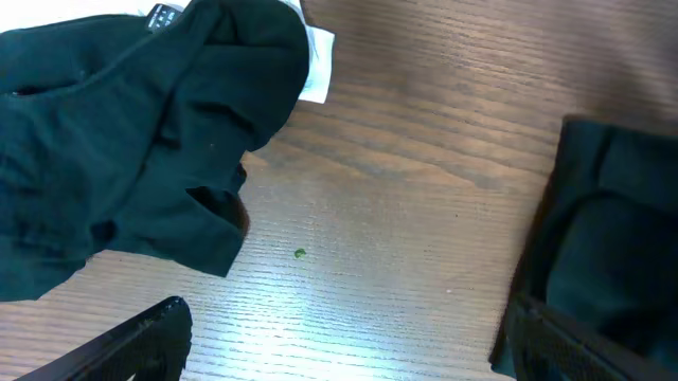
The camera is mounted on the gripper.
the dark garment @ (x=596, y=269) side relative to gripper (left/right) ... Right
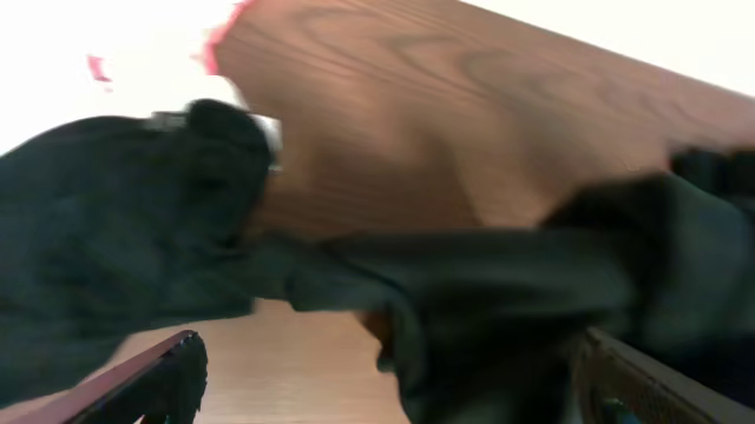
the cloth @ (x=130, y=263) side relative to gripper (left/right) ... Left
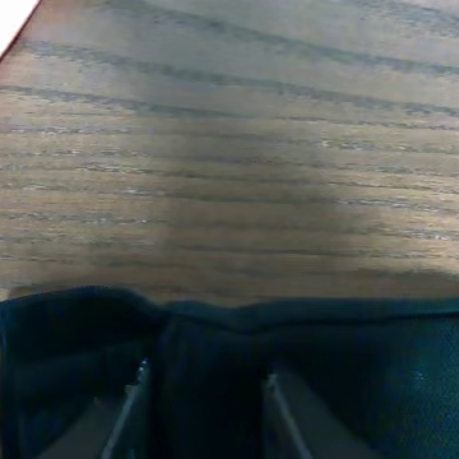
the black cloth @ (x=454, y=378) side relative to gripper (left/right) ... Right
